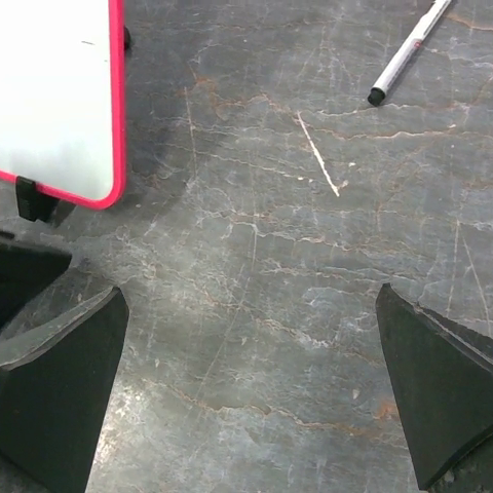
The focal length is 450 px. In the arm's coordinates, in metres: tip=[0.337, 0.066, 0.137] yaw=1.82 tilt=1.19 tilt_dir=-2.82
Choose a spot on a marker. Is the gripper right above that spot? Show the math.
Marker: at (425, 25)
Going straight down, the gripper lands at: (288, 335)
Gap right in the picture ≈ 0.099 m
Gap up in the picture ≈ 0.205 m
Picture right, in the arm's axes = (cos(yaw), sin(yaw)) = (cos(1.82), sin(1.82)) = (-0.247, 0.969)
Picture up, in the arm's axes = (-sin(yaw), cos(yaw)) = (-0.969, -0.247)
Move = gap right × picture right + gap up × picture up = 0.099 × (-0.247, 0.969) + 0.205 × (-0.969, -0.247) = (-0.223, 0.045) m
Target = tip + move = (0.337, 0.066) + (-0.223, 0.045) = (0.114, 0.111) m
Length of the move = √((-0.223)² + 0.045²) = 0.227 m
Lined up (within 0.02 m)? 0.227 ≥ 0.02, so no
